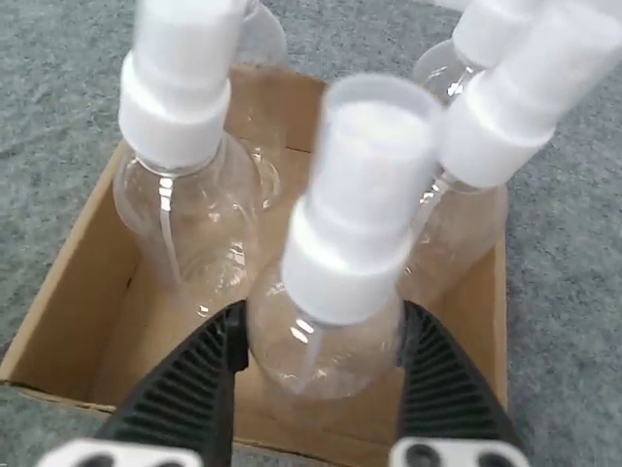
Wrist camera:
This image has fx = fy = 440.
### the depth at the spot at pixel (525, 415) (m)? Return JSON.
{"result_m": 0.183}

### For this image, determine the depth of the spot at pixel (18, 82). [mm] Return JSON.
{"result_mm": 246}

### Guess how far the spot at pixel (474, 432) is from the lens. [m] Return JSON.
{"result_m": 0.080}

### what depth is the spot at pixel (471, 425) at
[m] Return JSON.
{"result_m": 0.082}

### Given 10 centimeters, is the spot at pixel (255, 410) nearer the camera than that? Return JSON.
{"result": false}

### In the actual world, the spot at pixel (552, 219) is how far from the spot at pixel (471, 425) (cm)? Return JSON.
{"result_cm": 19.0}

